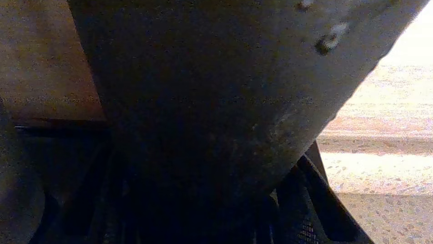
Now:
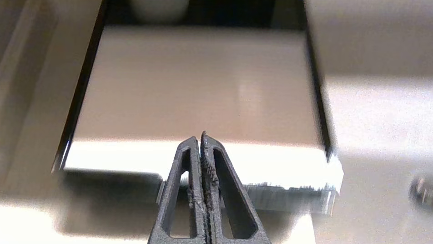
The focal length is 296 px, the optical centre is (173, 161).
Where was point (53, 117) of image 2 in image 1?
out of view
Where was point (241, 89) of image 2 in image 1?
out of view
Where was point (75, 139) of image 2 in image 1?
out of view
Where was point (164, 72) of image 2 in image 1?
out of view
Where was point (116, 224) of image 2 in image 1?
out of view
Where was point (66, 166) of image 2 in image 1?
out of view
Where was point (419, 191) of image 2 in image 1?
out of view
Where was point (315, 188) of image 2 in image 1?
out of view
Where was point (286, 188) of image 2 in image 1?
out of view
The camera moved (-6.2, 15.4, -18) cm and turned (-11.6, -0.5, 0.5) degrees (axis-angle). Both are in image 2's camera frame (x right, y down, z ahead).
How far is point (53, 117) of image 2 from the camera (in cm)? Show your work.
In image 1: out of view, so can't triangulate
Depth by eye ~ 33.5 cm
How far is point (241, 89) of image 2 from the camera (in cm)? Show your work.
In image 1: out of view, so can't triangulate
Depth by eye ~ 26.4 cm
